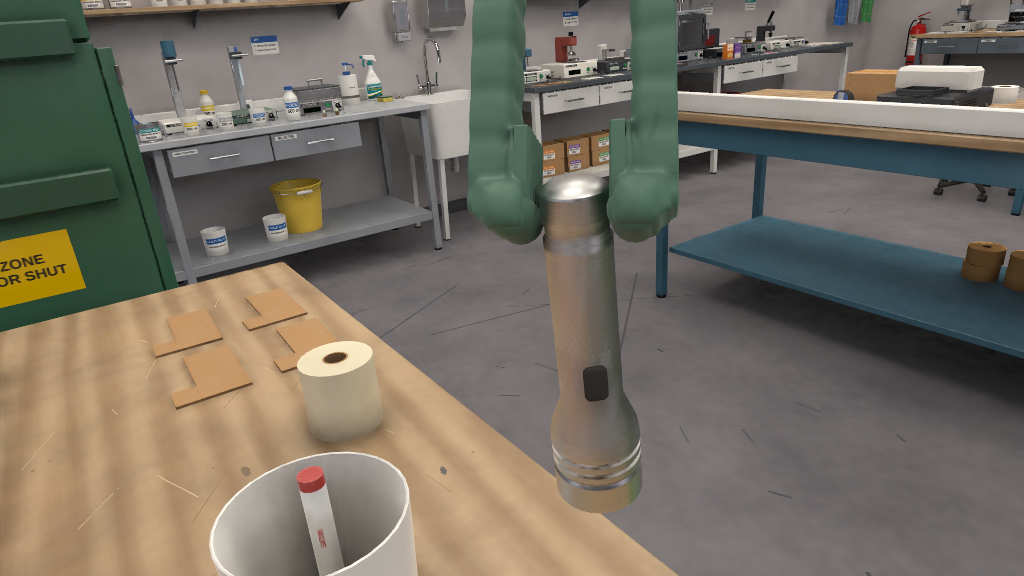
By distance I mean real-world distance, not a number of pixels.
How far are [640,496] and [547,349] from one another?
961 millimetres

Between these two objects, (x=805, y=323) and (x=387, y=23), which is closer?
(x=805, y=323)

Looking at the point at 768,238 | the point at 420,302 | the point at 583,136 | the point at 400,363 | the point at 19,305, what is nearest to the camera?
the point at 400,363

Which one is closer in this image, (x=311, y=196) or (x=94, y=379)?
(x=94, y=379)

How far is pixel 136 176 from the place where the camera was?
1.281 m

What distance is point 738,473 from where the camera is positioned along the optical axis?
1942 millimetres

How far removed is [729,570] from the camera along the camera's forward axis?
1.612m

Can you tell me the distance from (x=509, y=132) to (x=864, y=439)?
2.160m

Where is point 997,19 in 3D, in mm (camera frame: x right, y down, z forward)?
(4650, -2572, 6307)

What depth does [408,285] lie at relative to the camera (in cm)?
355.2

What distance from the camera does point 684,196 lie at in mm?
4819

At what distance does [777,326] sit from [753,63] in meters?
3.255

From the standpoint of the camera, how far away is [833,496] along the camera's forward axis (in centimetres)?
182.4

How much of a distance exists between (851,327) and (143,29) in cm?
375.8

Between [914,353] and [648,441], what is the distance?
1.188 metres

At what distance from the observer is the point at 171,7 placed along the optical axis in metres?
3.312

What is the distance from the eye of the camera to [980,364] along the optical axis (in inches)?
94.59

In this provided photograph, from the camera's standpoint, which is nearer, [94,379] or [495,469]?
[495,469]

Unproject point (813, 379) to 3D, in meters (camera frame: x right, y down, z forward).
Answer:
(1.094, 0.332, 2.389)

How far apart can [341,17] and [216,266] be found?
68.97 inches

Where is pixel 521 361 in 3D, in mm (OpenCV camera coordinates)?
(39, 298, 2672)

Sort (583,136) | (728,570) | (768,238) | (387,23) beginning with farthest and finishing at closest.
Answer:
(583,136) > (387,23) > (768,238) > (728,570)

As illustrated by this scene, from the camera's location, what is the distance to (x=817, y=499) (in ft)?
5.964
